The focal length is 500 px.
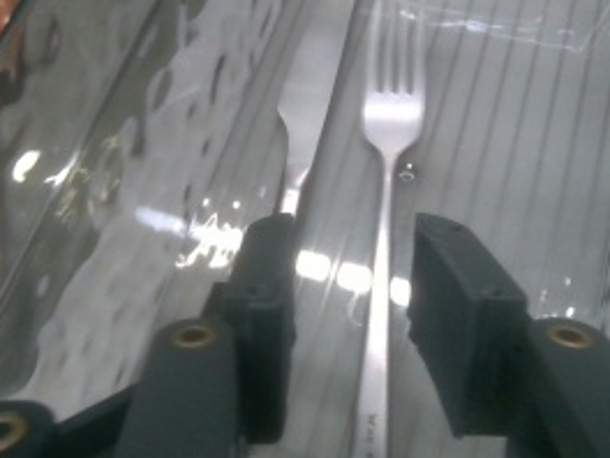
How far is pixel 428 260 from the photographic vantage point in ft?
0.298

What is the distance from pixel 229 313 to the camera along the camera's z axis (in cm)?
7.5

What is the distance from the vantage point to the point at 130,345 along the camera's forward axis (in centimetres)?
19.0

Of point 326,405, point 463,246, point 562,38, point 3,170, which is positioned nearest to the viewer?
point 463,246

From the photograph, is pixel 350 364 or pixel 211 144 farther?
pixel 211 144

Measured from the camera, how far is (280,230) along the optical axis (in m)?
0.099

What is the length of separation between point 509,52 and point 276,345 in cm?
18.0

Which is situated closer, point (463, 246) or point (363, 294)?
point (463, 246)

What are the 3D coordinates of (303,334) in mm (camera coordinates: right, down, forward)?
(0, 38, 181)

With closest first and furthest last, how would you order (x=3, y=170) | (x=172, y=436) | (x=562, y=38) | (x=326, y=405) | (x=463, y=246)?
(x=172, y=436) < (x=463, y=246) < (x=3, y=170) < (x=326, y=405) < (x=562, y=38)

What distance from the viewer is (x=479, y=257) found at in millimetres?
83

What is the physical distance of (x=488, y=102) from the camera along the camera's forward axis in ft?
0.650

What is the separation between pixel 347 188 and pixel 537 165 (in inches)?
2.83

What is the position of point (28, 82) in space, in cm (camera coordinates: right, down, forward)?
(-8.3, -4.4, 15.1)

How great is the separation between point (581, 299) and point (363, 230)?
0.258 feet

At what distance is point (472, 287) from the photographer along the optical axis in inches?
2.91

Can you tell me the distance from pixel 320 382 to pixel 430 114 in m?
0.112

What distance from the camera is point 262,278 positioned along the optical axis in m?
0.079

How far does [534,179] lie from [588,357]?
13.6 cm

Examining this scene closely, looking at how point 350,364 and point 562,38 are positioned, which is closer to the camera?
point 350,364

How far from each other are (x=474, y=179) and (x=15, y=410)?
16.8 cm

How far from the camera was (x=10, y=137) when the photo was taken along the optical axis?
0.494ft

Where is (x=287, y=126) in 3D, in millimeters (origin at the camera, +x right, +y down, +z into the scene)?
(-7, -43, 207)
